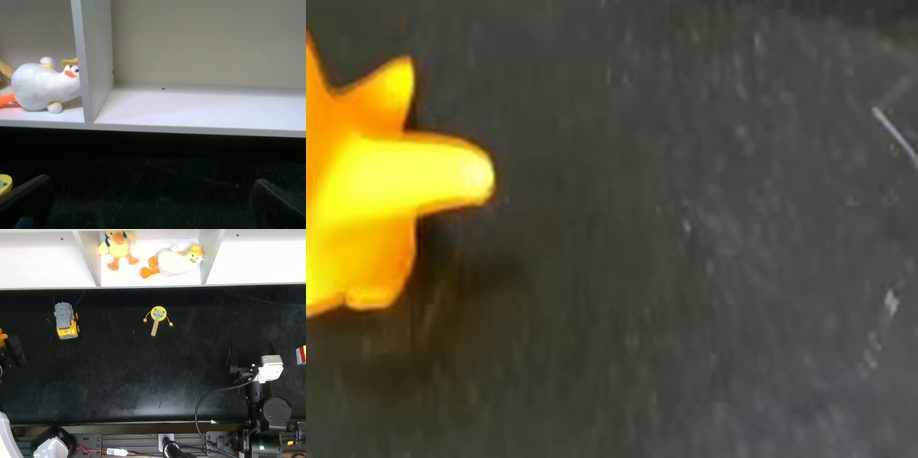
Checking: how far is pixel <568, 453> from my camera right now?
28.1 cm

How far is pixel <436, 108> to pixel <673, 201>?
7.9 cm

Pixel <353, 453> — depth?
28.1 cm

What's the range from the camera to pixel <851, 38>?
31.6 cm

What's the range from the camera to pixel <916, 115>?
30.8 cm

